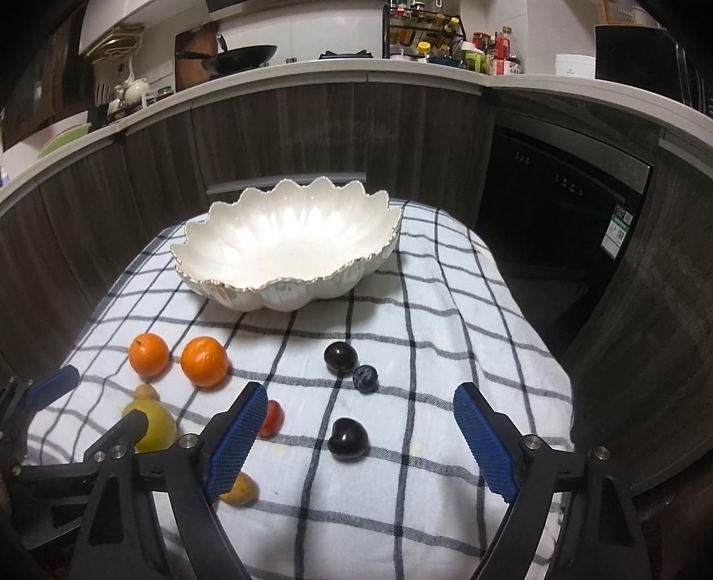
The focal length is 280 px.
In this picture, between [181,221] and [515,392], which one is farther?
[181,221]

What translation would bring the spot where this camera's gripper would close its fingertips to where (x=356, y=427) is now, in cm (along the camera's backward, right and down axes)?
(-4.3, -0.4, 4.3)

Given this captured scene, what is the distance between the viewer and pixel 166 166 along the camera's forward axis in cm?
74.0

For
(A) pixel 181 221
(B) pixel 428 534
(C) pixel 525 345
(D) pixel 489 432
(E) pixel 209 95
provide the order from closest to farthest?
(D) pixel 489 432
(B) pixel 428 534
(C) pixel 525 345
(E) pixel 209 95
(A) pixel 181 221

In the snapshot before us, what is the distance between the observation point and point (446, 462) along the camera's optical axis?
0.541ft

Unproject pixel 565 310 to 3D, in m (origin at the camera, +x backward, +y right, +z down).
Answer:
(-0.459, 0.428, 0.005)

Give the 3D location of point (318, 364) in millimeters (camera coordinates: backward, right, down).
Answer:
(-236, -36, 49)

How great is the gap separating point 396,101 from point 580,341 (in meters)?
0.79

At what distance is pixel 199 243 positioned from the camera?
12.63 inches

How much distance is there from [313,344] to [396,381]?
8.5 cm

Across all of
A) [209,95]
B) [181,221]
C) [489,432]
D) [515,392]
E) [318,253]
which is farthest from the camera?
[181,221]

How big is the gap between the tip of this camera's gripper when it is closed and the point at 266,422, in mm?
97

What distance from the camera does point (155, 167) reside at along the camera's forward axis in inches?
28.86

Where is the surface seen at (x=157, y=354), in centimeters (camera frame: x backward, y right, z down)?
(-20.8, -19.3, 4.5)

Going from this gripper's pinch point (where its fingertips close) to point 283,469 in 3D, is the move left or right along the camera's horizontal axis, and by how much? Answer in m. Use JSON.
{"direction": "left", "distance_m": 0.055}

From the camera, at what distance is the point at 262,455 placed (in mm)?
171

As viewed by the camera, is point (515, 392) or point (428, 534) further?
point (515, 392)

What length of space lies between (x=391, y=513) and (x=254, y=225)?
410 mm

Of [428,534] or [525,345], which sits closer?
[428,534]

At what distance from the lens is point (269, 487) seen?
15.3 cm

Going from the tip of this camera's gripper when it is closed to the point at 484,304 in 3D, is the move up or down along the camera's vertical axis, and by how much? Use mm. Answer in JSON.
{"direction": "up", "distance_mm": 40}

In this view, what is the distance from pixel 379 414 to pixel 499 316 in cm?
16.7

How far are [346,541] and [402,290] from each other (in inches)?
9.87

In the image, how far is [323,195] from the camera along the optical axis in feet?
1.34

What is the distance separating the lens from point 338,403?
20.7cm

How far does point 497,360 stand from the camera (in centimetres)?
22.5

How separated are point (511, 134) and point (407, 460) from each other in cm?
80.3
